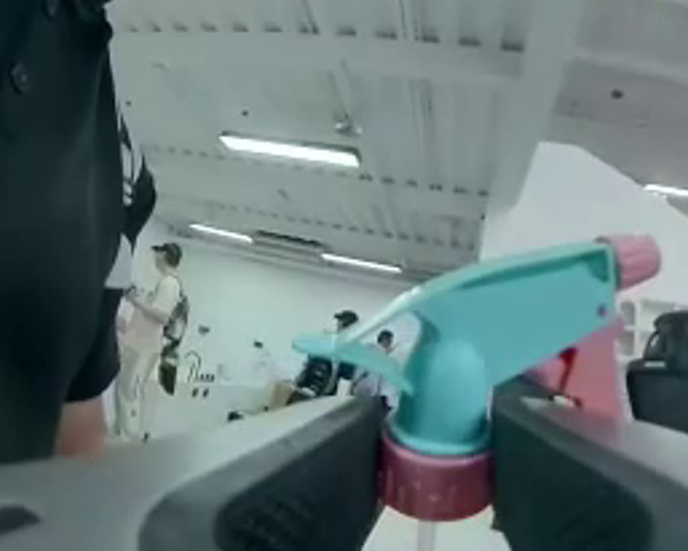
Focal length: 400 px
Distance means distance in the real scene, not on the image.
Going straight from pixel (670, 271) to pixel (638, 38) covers 3.3 m.
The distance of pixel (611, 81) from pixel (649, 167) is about 2.1 m.
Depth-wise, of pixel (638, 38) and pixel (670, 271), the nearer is pixel (670, 271).
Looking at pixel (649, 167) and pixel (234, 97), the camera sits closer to pixel (234, 97).
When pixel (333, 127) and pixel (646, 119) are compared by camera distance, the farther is pixel (646, 119).
